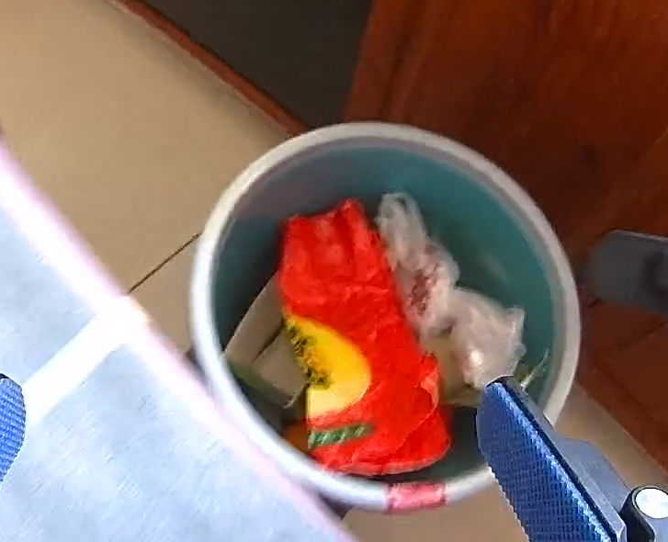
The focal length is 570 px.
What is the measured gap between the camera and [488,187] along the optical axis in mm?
377

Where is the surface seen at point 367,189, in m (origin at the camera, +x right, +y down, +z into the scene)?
(0.024, -0.059, 0.409)

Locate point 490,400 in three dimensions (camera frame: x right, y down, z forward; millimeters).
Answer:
(33, 27, 114)

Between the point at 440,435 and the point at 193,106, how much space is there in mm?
743

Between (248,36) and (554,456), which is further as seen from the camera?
(248,36)

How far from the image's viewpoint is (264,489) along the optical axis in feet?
0.691

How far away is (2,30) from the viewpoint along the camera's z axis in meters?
0.878

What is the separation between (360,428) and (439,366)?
67 millimetres

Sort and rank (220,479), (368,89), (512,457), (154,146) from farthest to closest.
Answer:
(154,146), (368,89), (220,479), (512,457)

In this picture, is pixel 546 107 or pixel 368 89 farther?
pixel 368 89

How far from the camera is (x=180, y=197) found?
0.803m

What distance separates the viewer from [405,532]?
661 mm

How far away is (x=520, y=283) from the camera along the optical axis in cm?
38.1

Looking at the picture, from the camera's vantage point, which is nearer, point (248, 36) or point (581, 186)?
point (581, 186)

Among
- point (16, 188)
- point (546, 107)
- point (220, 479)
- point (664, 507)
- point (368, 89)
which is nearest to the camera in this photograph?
point (664, 507)

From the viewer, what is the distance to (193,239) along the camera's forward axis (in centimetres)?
78.2

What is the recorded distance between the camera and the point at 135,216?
77.8 centimetres

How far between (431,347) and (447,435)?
62 mm

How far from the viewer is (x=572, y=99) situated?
450mm

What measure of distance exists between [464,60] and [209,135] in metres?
0.477

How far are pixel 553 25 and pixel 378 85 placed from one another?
0.237 m

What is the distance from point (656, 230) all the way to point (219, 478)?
45.1 centimetres

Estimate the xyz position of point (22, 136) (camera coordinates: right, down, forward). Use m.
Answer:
(-0.499, -0.215, 0.797)
